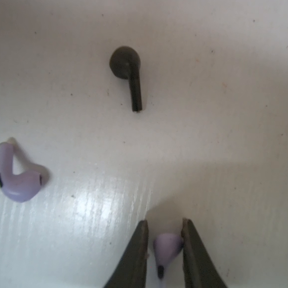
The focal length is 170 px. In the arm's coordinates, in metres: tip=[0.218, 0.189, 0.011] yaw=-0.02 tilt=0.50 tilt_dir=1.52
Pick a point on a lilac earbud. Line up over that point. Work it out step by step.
Lilac earbud: pixel (167, 244)
Where the gripper would land: (163, 226)
Offset right in the picture: about 0.002 m
Offset up in the picture: about -0.006 m
Picture right, in the arm's axes = (cos(yaw), sin(yaw)) = (cos(-0.02), sin(-0.02)) = (1.000, -0.020)
Picture up, in the arm's axes = (-sin(yaw), cos(yaw)) = (0.020, 1.000)
Move = offset right * picture right + offset up * picture up = 0.002 * (1.000, -0.020) + (-0.006) * (0.020, 1.000) = (0.002, -0.006) m
New position = tip + move = (0.218, 0.189) + (0.002, -0.006) = (0.220, 0.183) m
Length of the move = sqrt(0.002^2 + (-0.006)^2) = 0.006 m
Lined up before the move (within 0.02 m)? 0.006 < 0.02, so yes
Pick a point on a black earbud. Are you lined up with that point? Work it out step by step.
Black earbud: pixel (127, 67)
Where the gripper would land: (163, 226)
Offset right in the picture: about -0.019 m
Offset up in the picture: about 0.083 m
Picture right, in the arm's axes = (cos(yaw), sin(yaw)) = (cos(-0.02), sin(-0.02)) = (1.000, -0.020)
Picture up, in the arm's axes = (-sin(yaw), cos(yaw)) = (0.020, 1.000)
Move = offset right * picture right + offset up * picture up = -0.019 * (1.000, -0.020) + 0.083 * (0.020, 1.000) = (-0.017, 0.083) m
New position = tip + move = (0.218, 0.189) + (-0.017, 0.083) = (0.201, 0.272) m
Length of the move = sqrt((-0.017)^2 + 0.083^2) = 0.085 m
Lined up (within 0.02 m)? 0.085 >= 0.02, so no
